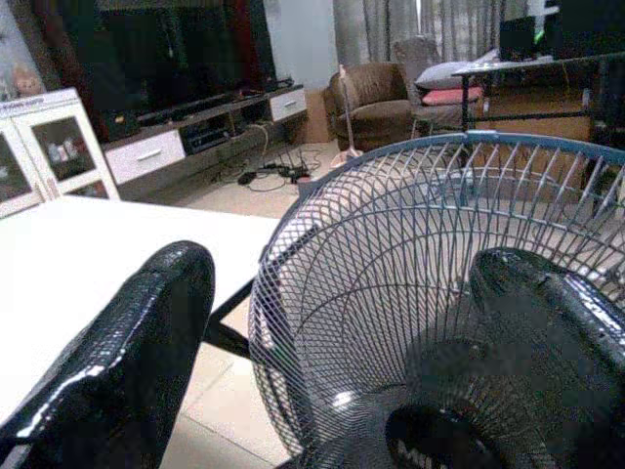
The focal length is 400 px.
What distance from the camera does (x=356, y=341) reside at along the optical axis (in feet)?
1.120

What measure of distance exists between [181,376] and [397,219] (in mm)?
232

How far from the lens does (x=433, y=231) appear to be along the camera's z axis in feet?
0.907

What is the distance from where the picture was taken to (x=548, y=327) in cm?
7.3

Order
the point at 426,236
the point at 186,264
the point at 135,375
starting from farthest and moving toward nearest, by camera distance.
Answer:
the point at 426,236, the point at 186,264, the point at 135,375

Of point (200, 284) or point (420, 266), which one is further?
point (420, 266)

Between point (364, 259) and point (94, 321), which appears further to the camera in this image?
point (364, 259)

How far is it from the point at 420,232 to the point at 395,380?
139 mm

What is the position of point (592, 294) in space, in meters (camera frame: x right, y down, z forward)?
(0.050, 0.011, 0.070)

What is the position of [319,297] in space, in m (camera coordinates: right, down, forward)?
(0.006, 0.057, 0.337)

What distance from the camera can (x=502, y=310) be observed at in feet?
0.286

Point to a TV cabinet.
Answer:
(147, 151)

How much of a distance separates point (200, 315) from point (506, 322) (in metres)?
0.068

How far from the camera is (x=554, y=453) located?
0.246ft

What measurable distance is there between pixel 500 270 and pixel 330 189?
0.776 feet

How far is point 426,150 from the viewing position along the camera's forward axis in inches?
10.62

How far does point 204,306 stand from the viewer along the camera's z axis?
9.3 centimetres

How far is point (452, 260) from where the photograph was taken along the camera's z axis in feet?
0.889
